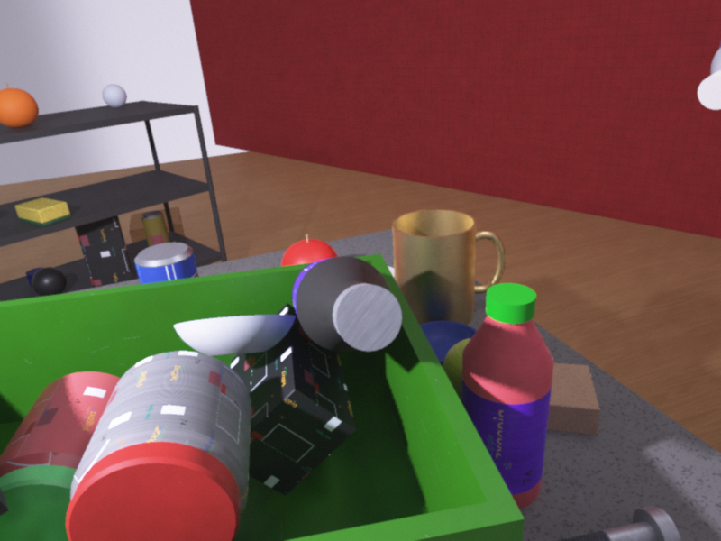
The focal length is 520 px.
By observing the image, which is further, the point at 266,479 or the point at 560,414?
the point at 560,414

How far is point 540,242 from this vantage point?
237.0cm

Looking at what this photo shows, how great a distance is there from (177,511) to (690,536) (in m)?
0.32

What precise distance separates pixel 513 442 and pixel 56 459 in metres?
0.28

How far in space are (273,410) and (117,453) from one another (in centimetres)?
11.6

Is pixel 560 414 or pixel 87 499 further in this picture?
pixel 560 414

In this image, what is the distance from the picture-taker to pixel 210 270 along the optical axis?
781mm

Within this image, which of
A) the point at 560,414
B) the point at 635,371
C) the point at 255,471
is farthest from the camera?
the point at 635,371

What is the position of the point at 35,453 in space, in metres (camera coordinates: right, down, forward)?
(-0.197, 0.111, 0.316)

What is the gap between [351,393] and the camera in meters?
0.49

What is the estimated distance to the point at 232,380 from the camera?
0.33m

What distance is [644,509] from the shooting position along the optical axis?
0.33m

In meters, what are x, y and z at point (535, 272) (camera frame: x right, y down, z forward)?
(0.703, 0.009, 2.096)

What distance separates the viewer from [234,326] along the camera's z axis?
1.189 feet

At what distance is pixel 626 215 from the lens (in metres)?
2.53

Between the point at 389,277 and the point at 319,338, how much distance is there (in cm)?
14.3

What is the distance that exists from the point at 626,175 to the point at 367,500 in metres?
2.52

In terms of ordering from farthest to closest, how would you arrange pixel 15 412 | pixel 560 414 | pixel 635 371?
pixel 635 371 > pixel 15 412 > pixel 560 414

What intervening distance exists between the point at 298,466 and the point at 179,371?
0.400 feet

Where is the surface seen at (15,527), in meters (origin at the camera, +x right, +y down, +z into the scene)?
(-0.205, 0.153, 0.311)

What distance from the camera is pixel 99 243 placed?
4.068 ft

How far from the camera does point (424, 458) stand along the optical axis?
355mm

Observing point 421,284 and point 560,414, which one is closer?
point 560,414
